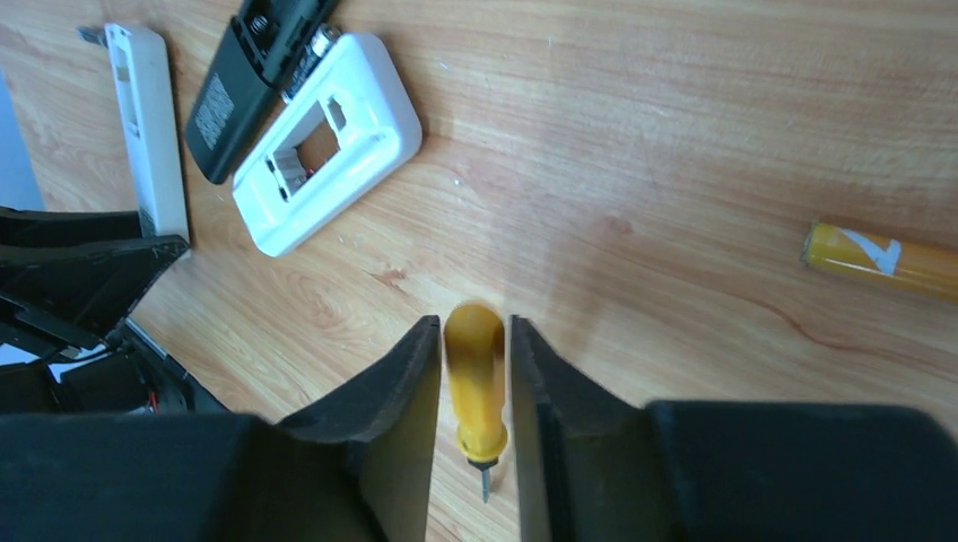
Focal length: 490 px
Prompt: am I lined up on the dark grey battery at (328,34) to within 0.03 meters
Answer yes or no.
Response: No.

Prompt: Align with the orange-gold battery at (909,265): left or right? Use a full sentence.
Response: To line up with the orange-gold battery at (909,265), the gripper must shift right.

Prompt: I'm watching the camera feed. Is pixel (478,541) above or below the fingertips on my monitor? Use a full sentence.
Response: Pixel (478,541) appears below the fingertips in the image.

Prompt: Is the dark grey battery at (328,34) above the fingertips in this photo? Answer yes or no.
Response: Yes.

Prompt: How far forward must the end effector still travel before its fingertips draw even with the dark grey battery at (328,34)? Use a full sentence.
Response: The along-axis distance from the fingertips to the dark grey battery at (328,34) works out to 11.0 centimeters.

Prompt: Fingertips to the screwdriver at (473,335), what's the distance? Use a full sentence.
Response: Measured from the fingertips, the screwdriver at (473,335) is 1.2 centimeters away.

